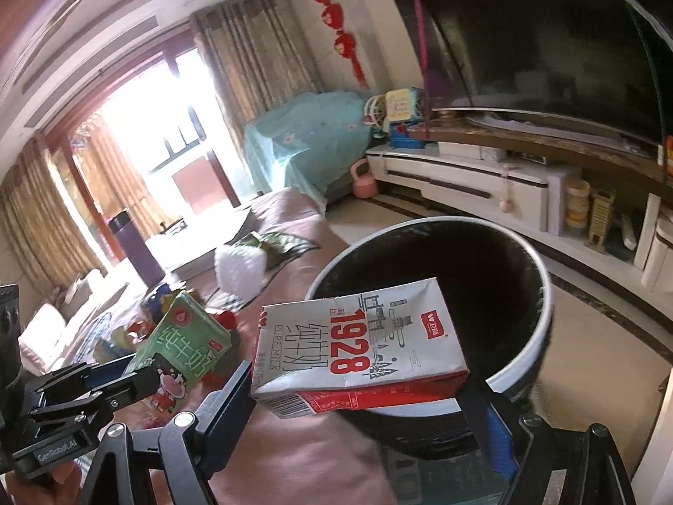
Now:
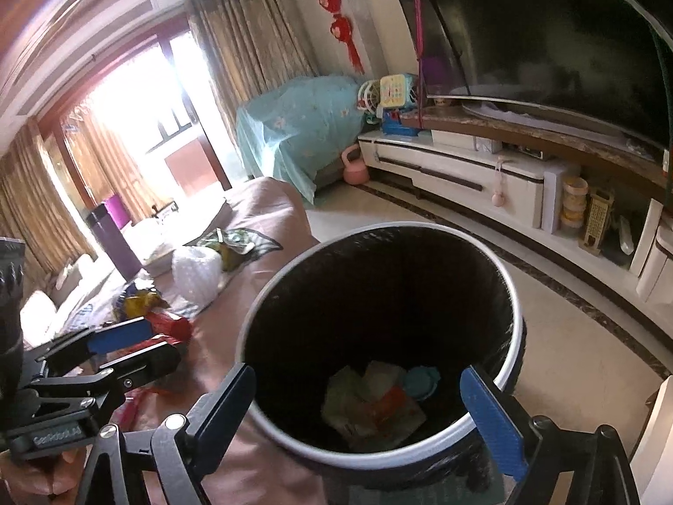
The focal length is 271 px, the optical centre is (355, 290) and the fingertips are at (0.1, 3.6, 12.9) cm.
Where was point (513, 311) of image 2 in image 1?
[543, 288]
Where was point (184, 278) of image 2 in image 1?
[228, 273]
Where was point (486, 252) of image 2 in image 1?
[515, 238]
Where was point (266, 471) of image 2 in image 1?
[335, 441]
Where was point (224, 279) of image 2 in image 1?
[267, 275]
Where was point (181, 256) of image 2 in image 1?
[224, 252]
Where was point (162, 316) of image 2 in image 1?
[204, 311]
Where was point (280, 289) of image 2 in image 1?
[331, 278]
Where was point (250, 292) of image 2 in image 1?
[299, 284]
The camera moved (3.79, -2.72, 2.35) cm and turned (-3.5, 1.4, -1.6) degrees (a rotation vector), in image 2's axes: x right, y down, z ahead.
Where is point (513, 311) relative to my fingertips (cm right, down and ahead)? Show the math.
In image 1: (543, 288)
Lens distortion: too large to triangulate
Depth by eye ≈ 13.7 cm
Right of the camera ≈ 9.2 cm
Down from the camera ≈ 1.2 cm
Offset = (right, down, depth) - fingertips = (9.2, 1.2, 13.7) - (0.1, 3.6, 12.9) = (9.1, -2.4, 0.8) cm
Would closing now pinch that exact spot? no
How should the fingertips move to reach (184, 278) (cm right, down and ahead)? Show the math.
In image 1: (228, 273)
Lens distortion: too large to triangulate
Depth by eye ≈ 25.7 cm
Right of the camera ≈ -19.1 cm
Down from the camera ≈ -1.4 cm
Offset = (right, down, depth) - fingertips = (-19.1, -1.4, 25.7) - (0.1, 3.6, 12.9) = (-19.2, -5.0, 12.8) cm
Would closing now pinch that exact spot? no
